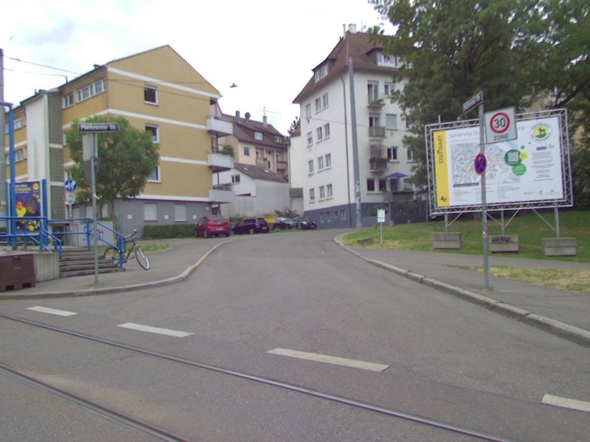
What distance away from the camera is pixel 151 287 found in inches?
466

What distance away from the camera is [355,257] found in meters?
18.6

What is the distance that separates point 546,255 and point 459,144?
5225 mm

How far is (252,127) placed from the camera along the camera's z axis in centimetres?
7830

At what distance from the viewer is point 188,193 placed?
1518 inches

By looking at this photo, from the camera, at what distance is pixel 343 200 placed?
4700 centimetres

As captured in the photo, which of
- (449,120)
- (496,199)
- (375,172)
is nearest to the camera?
(496,199)

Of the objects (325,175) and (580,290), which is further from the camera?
(325,175)

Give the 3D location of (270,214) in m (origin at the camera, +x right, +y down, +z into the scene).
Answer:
(-2.72, -0.76, 56.05)

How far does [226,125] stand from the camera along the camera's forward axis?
41.5 m

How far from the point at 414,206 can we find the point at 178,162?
67.5 ft

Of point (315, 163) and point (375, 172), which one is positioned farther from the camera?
point (315, 163)

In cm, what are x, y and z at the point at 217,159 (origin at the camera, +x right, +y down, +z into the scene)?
(-622, -475, 4039)

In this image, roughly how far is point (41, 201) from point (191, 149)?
22.4 m

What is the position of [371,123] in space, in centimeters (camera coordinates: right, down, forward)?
(693, -868, 4699)

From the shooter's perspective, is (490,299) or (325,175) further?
(325,175)

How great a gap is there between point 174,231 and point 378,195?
1920cm

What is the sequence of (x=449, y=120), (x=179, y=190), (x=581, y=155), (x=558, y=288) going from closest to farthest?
1. (x=558, y=288)
2. (x=449, y=120)
3. (x=581, y=155)
4. (x=179, y=190)

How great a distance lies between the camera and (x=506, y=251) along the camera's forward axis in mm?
19647

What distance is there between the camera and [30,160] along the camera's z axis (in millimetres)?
37492

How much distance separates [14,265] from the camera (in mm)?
11430

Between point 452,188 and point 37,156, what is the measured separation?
30174 mm

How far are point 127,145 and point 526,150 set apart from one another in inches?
652
